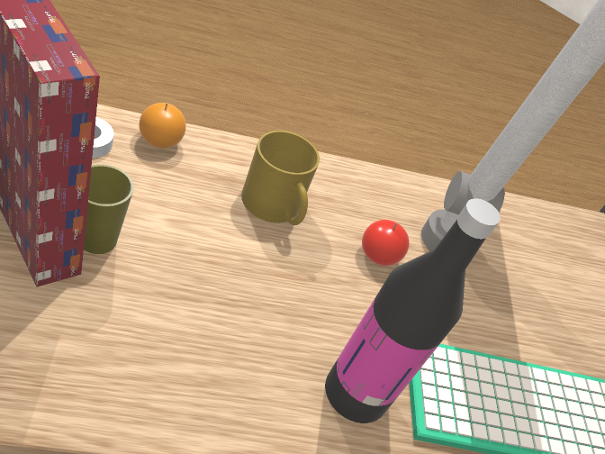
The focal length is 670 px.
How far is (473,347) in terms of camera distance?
863 mm

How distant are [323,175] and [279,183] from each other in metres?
0.16

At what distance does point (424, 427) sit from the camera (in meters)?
0.74

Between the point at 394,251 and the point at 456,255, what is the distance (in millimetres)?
301

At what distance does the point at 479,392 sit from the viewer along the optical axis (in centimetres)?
79.5

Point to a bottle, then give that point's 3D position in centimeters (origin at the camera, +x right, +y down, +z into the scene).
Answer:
(408, 320), at (9.6, 8.4, 61.2)

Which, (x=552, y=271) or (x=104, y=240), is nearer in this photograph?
(x=104, y=240)

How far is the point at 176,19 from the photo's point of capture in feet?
8.19

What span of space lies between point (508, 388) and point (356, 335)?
0.25 m

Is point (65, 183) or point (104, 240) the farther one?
point (104, 240)

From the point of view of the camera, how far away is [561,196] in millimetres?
2435

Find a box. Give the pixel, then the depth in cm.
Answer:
(35, 128), 58.4 cm

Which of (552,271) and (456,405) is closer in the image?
(456,405)

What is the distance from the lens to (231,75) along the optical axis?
2.36 meters

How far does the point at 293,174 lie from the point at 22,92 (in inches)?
13.96

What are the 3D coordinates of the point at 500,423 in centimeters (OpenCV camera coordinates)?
(22.5, 22.4, 77.3)

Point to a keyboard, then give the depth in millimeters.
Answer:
(535, 409), 803 millimeters

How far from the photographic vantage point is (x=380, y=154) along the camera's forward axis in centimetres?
229.3

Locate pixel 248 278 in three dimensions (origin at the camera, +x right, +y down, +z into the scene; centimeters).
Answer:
(-6.6, 6.4, 83.0)

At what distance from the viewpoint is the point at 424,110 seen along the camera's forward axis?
2.56 meters
